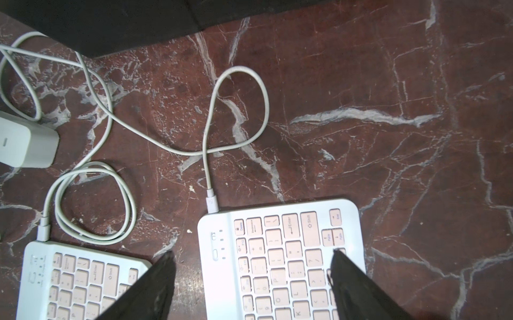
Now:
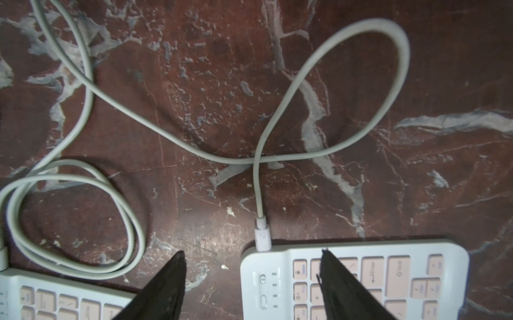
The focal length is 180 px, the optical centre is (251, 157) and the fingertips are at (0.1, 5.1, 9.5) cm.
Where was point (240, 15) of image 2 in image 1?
[192, 71]
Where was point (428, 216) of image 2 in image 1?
[326, 182]
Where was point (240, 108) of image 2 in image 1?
[195, 121]
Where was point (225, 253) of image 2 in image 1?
[189, 220]
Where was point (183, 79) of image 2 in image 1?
[162, 108]
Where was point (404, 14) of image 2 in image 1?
[283, 60]
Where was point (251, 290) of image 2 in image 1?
[206, 245]
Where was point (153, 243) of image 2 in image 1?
[142, 215]
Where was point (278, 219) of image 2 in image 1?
[223, 191]
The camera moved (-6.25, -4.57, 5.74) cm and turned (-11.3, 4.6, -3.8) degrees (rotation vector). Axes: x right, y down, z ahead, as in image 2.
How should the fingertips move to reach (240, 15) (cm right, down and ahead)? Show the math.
Same point in image 1: (192, 71)
Lens distortion: small
Corrected for the turn = (192, 71) rotated by (11.3, -4.6, 3.8) degrees = (175, 13)
Parallax in x = 175 - 240 = -65 px
Pixels from centre = 175 - 251 = -76 px
Depth = (focal length · move right - pixels from centre · move ahead) / parallax = (180 · (-6.25) - (-76) · 5.74) / (-65) = (-1125 - (-436.24)) / (-65) = -688.76 / (-65) = 10.6 cm
Right of the camera ≈ -0.7 cm
Down from the camera ≈ -7.9 cm
From the fingertips = (right, down, depth) - fingertips = (-0.7, -7.9, 10.6) - (0.1, 5.1, 9.5) = (-0.8, -13.0, 1.1) cm
Between the fingers? no
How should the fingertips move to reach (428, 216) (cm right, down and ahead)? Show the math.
Same point in image 1: (326, 182)
Lens distortion: small
Corrected for the turn = (326, 182) rotated by (11.3, -4.6, 3.8) degrees = (308, 150)
Parallax in x = 308 - 428 = -120 px
Pixels from centre = 308 - 251 = 57 px
Depth = (focal length · move right - pixels from centre · move ahead) / parallax = (180 · (-6.25) - 57 · 5.74) / (-120) = (-1125 - 327.18) / (-120) = -1452.18 / (-120) = 12.1 cm
Right of the camera ≈ 11.9 cm
Down from the camera ≈ 3.7 cm
From the fingertips = (right, down, depth) - fingertips = (11.9, 3.7, 12.1) - (0.1, 5.1, 9.5) = (11.8, -1.4, 2.6) cm
Between the fingers? no
